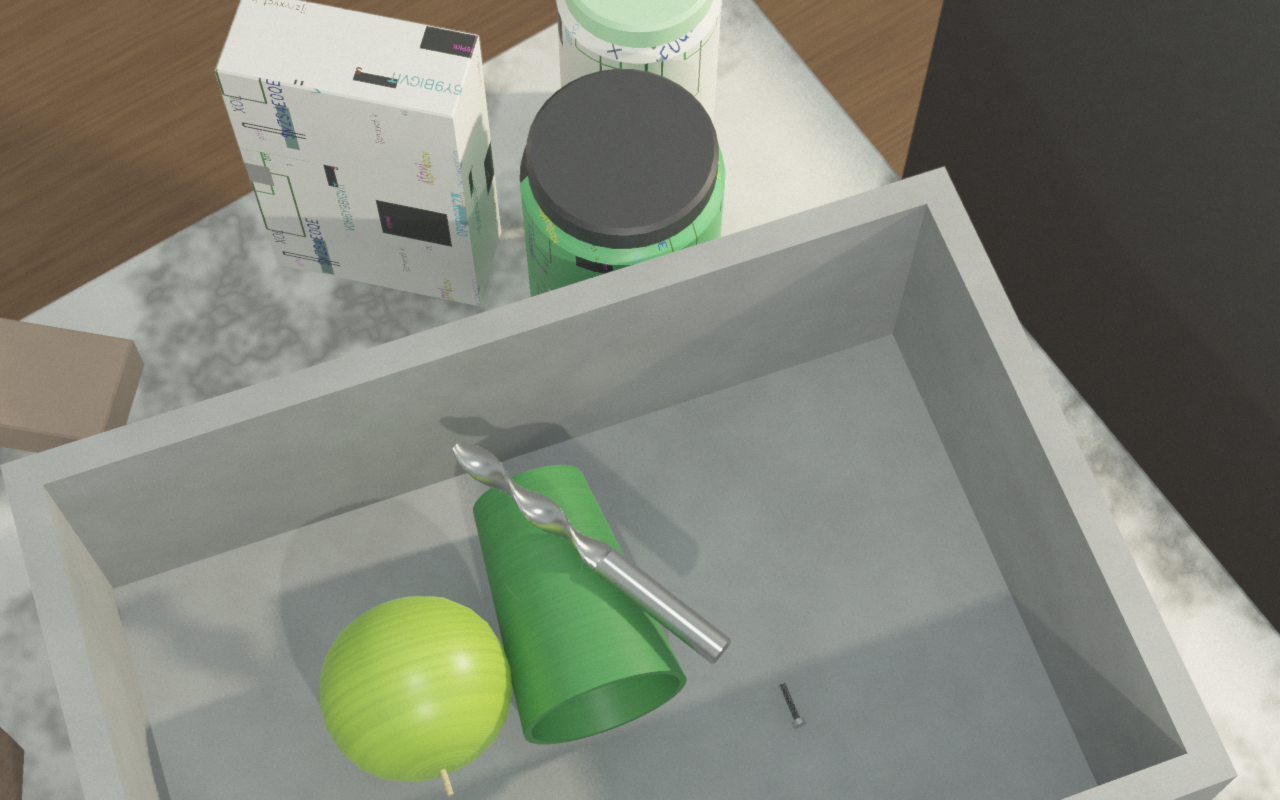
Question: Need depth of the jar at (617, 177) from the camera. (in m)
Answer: 0.809 metres

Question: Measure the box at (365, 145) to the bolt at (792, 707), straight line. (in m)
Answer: 0.285 metres

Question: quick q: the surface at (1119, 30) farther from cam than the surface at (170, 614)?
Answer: yep

